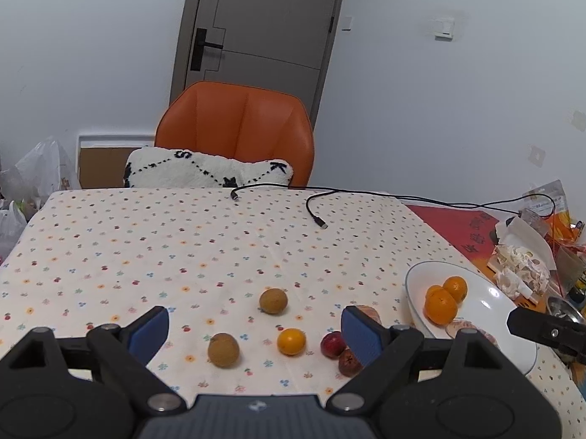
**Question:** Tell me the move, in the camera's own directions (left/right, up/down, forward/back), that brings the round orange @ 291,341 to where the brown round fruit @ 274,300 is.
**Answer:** 12 millimetres left; 29 millimetres up; 41 millimetres forward

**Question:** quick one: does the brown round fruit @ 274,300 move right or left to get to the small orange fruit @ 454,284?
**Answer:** right

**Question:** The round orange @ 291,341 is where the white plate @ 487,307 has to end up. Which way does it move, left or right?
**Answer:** left

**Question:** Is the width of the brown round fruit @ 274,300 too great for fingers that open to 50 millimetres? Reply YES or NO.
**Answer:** NO

